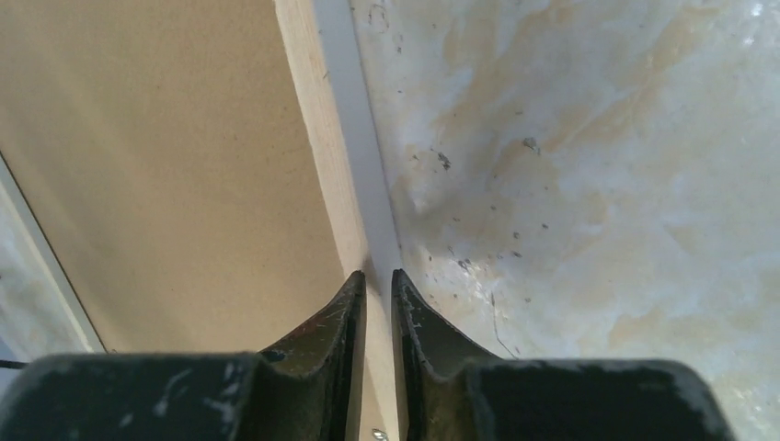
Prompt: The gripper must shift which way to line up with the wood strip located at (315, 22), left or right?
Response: left

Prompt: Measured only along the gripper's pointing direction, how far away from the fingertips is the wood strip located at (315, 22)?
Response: around 5.8 cm

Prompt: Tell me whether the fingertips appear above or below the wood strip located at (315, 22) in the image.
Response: below

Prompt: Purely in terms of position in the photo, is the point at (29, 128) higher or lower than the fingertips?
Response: higher

